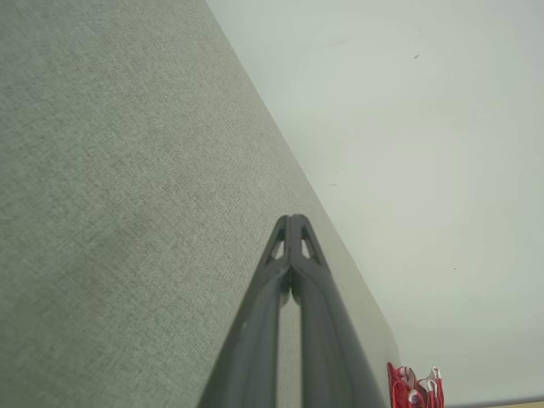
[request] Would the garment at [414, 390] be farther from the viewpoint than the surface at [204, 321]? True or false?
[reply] True.
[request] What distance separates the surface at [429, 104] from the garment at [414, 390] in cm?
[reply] 51.9 cm.
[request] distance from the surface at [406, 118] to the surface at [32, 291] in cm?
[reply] 59.6 cm.
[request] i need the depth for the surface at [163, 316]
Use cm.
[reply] 15.3 cm.
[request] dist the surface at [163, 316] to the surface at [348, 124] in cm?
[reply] 51.6 cm.
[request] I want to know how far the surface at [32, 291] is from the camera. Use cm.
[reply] 11.2 cm.
